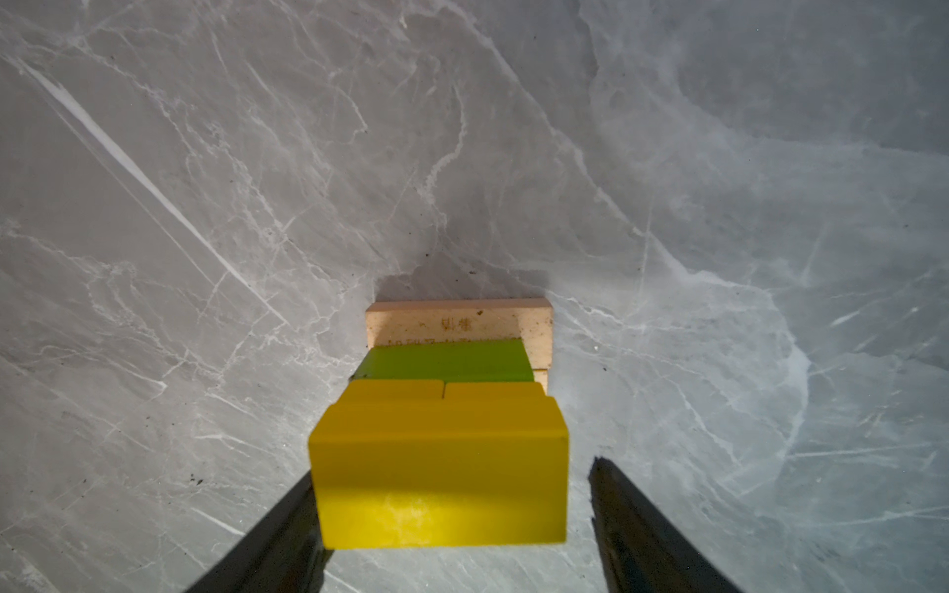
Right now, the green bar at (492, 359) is 37 millimeters from the gripper tips.
